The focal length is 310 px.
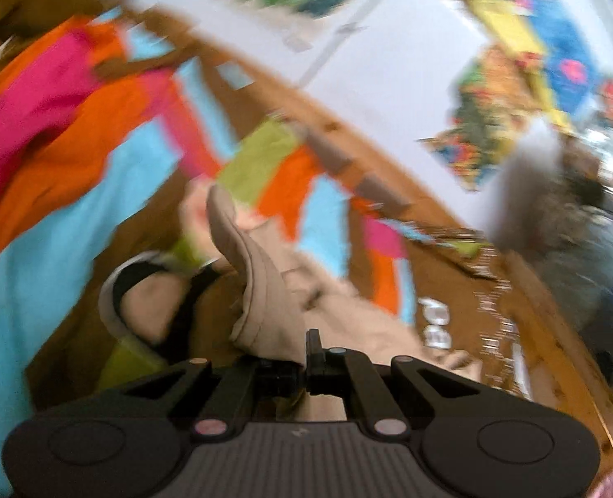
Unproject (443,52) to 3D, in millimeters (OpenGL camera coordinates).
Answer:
(333, 482, -582)

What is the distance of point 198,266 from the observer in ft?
0.99

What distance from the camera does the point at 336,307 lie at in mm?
358

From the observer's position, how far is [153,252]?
0.844 feet

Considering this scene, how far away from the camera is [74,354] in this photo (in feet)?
0.47

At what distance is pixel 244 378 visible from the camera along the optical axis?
82 mm

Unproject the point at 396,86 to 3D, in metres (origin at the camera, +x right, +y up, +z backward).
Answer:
(0.213, 0.387, -0.634)

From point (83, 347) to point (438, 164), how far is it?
815mm

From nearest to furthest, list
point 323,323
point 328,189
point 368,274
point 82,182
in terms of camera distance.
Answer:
point 82,182
point 323,323
point 368,274
point 328,189

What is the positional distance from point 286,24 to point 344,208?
44.0 cm

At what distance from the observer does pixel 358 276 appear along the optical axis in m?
0.50

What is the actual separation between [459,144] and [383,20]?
372 mm

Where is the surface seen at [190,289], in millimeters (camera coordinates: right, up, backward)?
(-106, -36, -265)

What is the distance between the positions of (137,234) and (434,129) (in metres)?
0.71

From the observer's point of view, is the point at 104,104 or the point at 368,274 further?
the point at 368,274

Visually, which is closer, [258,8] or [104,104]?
[104,104]

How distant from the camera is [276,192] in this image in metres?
0.50

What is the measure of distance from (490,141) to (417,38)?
33.9cm

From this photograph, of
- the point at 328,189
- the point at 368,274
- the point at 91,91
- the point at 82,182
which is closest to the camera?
the point at 82,182

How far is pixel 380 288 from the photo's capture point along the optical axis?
1.673 feet

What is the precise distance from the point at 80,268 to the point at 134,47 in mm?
303

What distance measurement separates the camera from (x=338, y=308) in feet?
1.18

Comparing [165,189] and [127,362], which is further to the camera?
[165,189]
